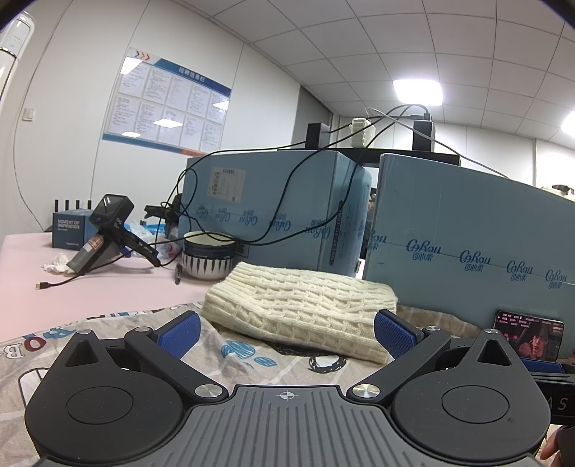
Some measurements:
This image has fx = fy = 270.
**Question:** How much further from the lens than the surface at (103, 279) is the surface at (233, 53) in millimetres? Leave out the unit.
**Answer:** 1826

**Question:** Please identify which of the surface at (171, 171) and the surface at (118, 369) is nearest the camera.
**Answer:** surface at (118, 369)

**Question:** In this image, which is closer: the surface at (264, 209) or the surface at (477, 216)?
**Answer:** surface at (477, 216)

**Question:** Report the point-to-point distance between the surface at (477, 216) and the surface at (171, 171). Give it in millimetres. Leave out the unit.
**Answer:** 2244

